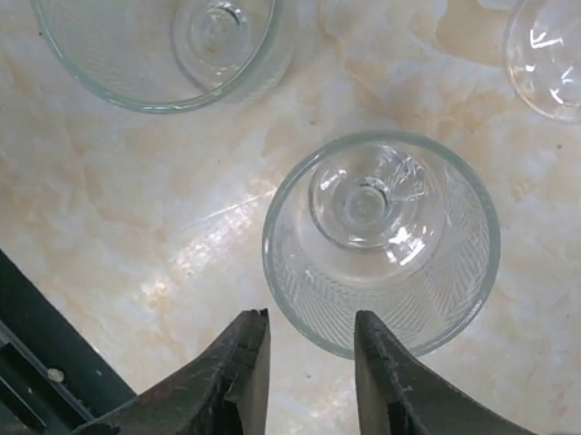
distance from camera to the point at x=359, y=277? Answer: About 26 cm.
